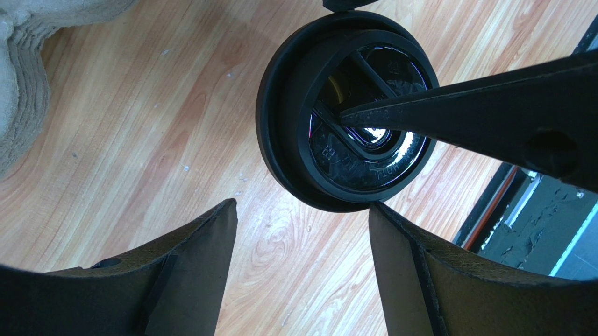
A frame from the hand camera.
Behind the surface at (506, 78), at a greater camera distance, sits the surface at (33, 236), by 5 inches.
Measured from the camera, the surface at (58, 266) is 8 inches away.
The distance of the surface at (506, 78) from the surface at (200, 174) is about 7 inches.
